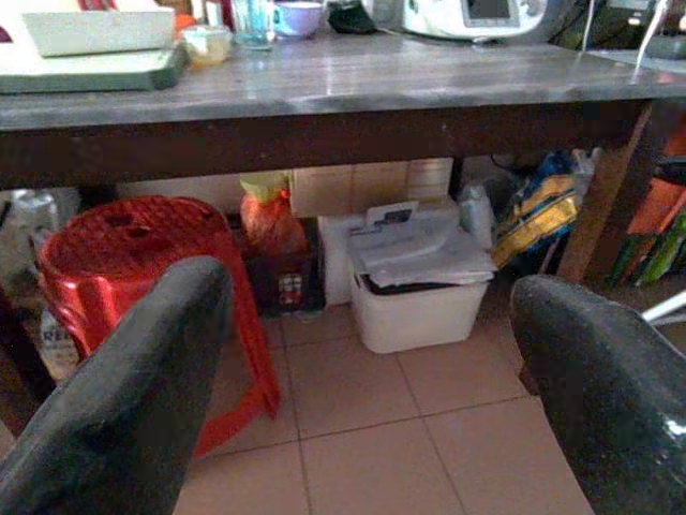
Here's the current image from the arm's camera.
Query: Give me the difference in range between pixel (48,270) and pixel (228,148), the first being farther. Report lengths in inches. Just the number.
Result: 4.4
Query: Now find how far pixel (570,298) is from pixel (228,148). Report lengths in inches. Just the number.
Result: 18.0
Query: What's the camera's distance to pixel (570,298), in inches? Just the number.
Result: 3.2
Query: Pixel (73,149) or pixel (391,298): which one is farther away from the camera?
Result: pixel (391,298)
